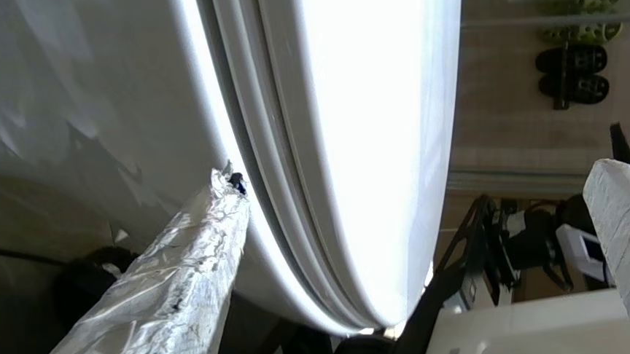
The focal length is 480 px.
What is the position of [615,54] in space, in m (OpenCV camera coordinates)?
(1.008, -0.416, 1.470)

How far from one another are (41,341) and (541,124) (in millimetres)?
1592

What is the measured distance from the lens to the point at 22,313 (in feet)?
1.820

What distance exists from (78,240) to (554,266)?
660 mm

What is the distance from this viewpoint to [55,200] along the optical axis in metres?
0.596

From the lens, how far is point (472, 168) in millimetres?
1377

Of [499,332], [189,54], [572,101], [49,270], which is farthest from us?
[572,101]

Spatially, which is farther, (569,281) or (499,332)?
(569,281)

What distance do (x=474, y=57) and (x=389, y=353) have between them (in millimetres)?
1440

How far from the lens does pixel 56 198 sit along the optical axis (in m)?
0.595

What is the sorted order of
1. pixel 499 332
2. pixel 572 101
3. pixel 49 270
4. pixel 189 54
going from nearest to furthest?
pixel 189 54
pixel 499 332
pixel 49 270
pixel 572 101

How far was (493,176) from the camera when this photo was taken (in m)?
1.330

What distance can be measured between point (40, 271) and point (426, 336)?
446mm

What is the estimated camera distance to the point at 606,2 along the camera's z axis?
4.650ft

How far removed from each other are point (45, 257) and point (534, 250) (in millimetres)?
643

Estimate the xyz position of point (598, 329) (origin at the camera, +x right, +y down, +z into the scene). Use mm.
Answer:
(259, 140, 388)

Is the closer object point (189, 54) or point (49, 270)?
point (189, 54)

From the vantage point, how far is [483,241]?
664 mm

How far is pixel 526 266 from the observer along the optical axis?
674 millimetres

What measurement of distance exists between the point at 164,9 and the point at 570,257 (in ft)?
2.118

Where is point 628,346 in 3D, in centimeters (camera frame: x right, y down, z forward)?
(27.0, 14.6, 36.1)

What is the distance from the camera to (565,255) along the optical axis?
0.633 metres

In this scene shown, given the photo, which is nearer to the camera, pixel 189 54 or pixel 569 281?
pixel 189 54
